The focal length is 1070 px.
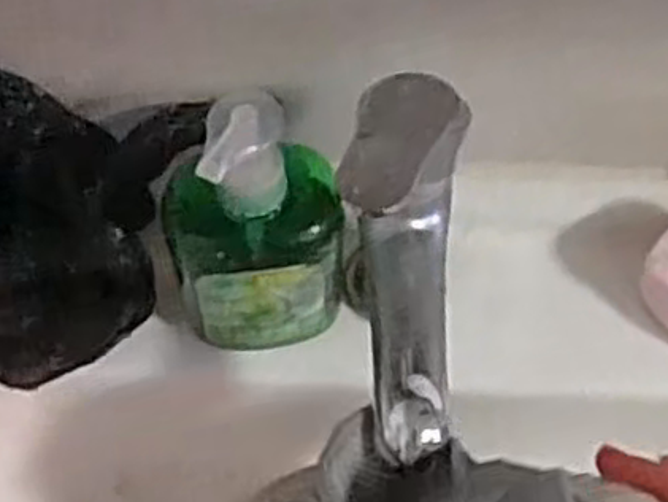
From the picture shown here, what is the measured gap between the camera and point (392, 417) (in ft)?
1.408

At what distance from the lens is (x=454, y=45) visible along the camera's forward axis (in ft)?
2.108

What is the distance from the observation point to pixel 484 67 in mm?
640

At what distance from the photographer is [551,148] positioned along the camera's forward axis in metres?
0.632

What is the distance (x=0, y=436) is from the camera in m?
0.580

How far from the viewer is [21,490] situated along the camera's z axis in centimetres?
58.7

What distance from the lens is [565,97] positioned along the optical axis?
2.035 ft

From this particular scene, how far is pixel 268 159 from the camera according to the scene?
450 millimetres
